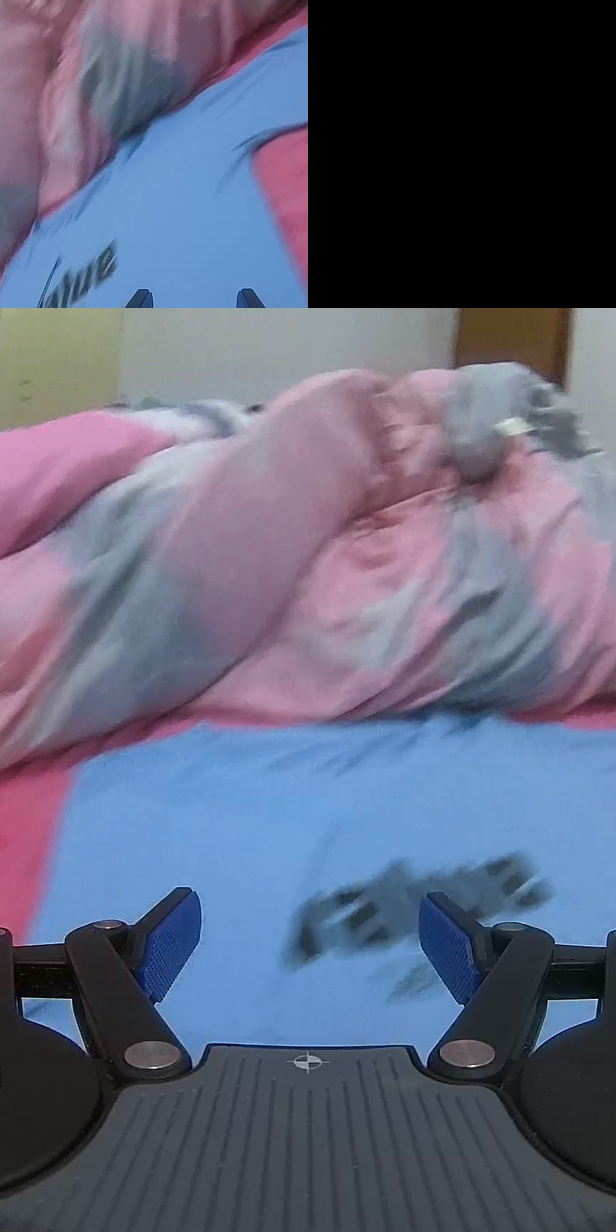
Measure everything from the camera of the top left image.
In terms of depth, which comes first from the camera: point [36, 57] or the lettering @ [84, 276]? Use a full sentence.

Point [36, 57] and the lettering @ [84, 276] differ in depth, and the closer of them is the lettering @ [84, 276].

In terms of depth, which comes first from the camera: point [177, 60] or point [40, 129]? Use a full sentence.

Point [177, 60] and point [40, 129] differ in depth, and the closer of them is point [177, 60].

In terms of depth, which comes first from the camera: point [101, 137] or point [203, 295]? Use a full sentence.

Point [101, 137] and point [203, 295] differ in depth, and the closer of them is point [203, 295].

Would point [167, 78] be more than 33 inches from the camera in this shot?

no

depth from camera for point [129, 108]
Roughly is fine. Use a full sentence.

From the viewpoint of this photo, point [129, 108] is 20 inches away.

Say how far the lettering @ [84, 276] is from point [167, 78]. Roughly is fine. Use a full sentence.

The real-world distance between the lettering @ [84, 276] and point [167, 78] is approximately 10 inches.

